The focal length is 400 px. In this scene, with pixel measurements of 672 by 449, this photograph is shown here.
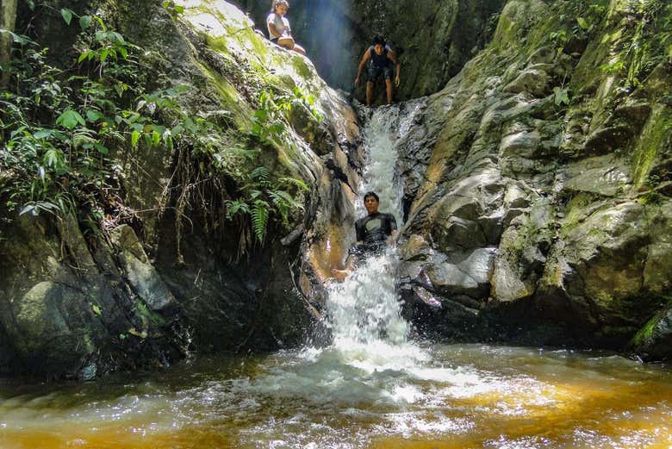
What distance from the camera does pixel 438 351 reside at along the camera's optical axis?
465 centimetres

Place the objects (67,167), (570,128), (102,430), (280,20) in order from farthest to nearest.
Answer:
(280,20)
(570,128)
(67,167)
(102,430)

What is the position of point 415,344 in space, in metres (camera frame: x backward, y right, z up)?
(-5.06, 1.02, -1.53)

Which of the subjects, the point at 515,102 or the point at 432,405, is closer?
the point at 432,405

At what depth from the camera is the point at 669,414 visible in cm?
264

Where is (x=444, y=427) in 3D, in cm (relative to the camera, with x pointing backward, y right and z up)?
(-261, 71, -133)

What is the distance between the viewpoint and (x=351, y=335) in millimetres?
5277

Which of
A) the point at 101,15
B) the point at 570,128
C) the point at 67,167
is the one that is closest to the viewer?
the point at 67,167

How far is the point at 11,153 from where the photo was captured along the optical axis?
3.51 meters

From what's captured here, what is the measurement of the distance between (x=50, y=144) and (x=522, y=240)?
539 centimetres

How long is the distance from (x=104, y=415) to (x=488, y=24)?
37.9 feet

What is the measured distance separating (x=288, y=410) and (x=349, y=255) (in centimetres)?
394

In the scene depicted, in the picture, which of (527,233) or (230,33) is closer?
(527,233)

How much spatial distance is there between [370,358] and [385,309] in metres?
1.28

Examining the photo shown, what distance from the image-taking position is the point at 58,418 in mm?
2738

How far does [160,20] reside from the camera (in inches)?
193

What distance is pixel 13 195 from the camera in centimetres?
343

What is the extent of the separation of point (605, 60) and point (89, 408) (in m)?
7.45

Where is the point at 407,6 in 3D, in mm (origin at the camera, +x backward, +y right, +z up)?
(-12859, 2338, 7084)

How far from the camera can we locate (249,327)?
180 inches

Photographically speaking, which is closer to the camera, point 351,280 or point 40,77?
point 40,77

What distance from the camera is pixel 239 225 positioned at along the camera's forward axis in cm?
453

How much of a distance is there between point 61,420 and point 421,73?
11516 mm
